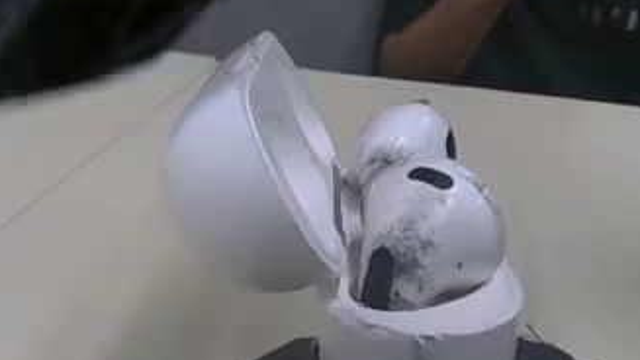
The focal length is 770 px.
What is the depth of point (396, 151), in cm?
8.0
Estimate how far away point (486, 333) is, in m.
0.070
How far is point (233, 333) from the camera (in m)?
0.300
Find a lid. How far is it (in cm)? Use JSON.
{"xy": [251, 157], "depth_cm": 7.1}
